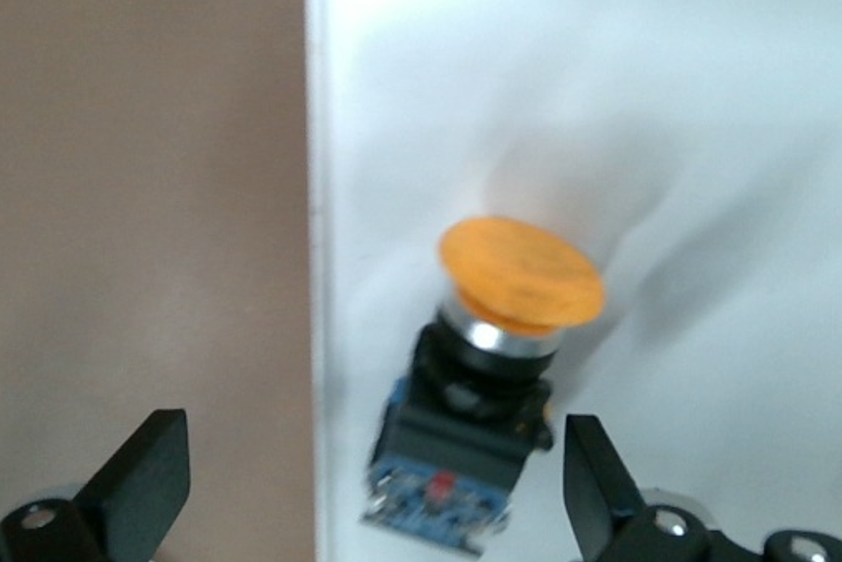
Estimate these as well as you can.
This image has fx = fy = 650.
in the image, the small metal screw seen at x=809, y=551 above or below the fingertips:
below
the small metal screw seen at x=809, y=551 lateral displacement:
right: 6.8 cm
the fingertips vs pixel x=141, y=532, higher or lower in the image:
higher
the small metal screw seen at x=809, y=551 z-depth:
9.5 cm
